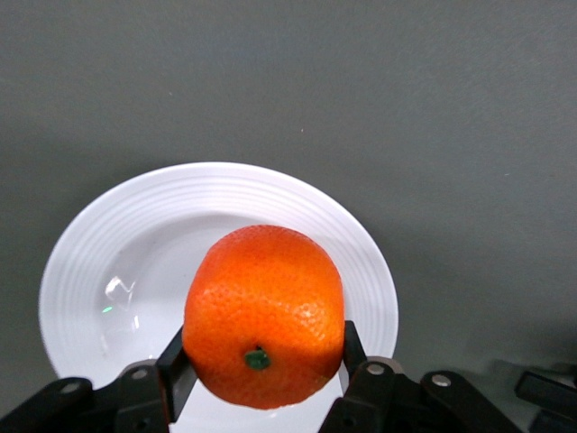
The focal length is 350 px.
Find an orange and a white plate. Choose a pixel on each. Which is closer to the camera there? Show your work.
Orange: at (262, 327), depth ≈ 11.8 cm
White plate: at (100, 261), depth ≈ 21.1 cm
Compare the depths: 11.8 < 21.1
Answer: orange
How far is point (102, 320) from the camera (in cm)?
23.1
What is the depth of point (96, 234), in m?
0.201
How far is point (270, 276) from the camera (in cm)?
12.3
